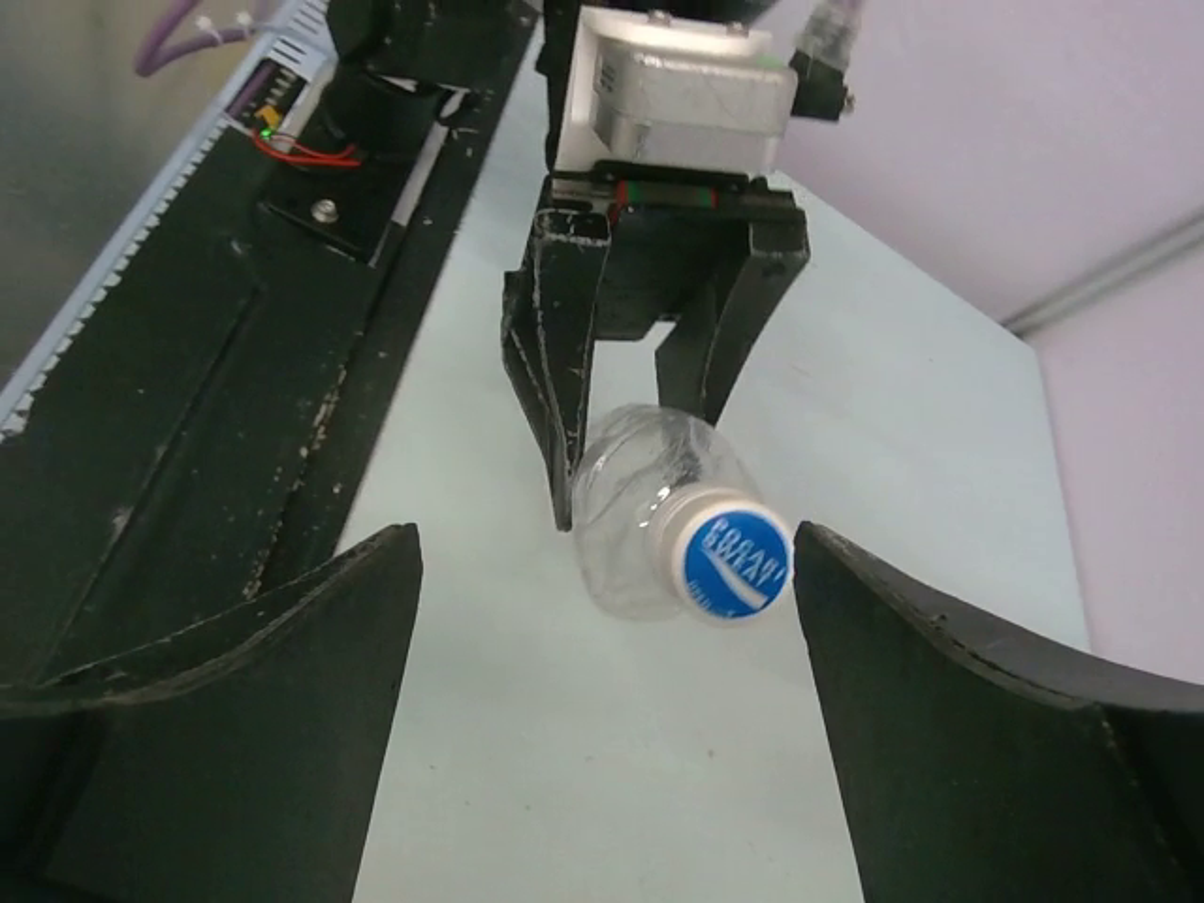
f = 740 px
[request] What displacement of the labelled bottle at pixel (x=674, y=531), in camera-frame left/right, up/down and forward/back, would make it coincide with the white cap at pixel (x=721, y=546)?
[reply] right: 10 millimetres, down: 3 millimetres, back: 6 millimetres
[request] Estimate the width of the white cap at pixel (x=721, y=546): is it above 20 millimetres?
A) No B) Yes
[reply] B
